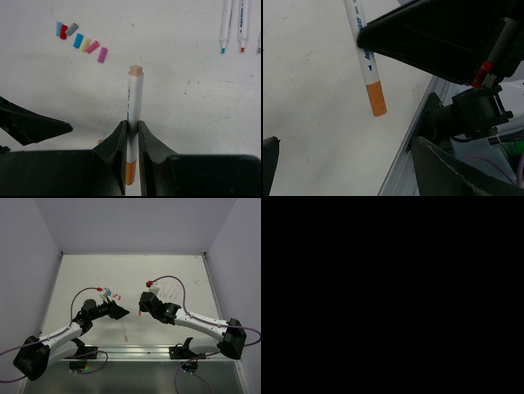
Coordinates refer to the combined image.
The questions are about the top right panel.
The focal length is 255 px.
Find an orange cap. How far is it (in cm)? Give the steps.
Position in the image: (375, 100)
Edges: (373, 83), (380, 115)
Apparent span = √((380 - 373)² + (115 - 83)²) = 33 px
Actual span ≈ 2.8 cm
Depth = focal length × actual span / apparent span = 255 × 2.8 / 33 = 21.6 cm
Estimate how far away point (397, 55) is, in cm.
18.5
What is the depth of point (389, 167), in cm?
40.0
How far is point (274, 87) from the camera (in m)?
0.299
